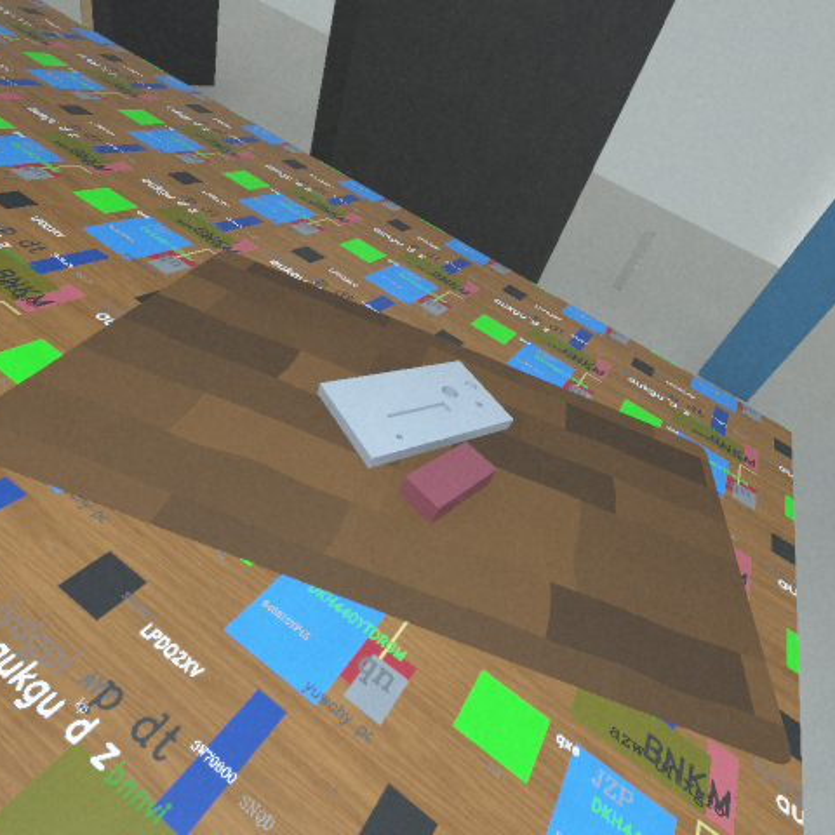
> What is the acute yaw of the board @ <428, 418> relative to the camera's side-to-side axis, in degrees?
approximately 34°
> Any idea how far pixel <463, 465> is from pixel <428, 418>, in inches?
approximately 2.1 in
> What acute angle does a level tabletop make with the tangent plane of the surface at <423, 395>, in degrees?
approximately 1°
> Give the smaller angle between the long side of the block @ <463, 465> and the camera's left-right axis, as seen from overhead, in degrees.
approximately 45°
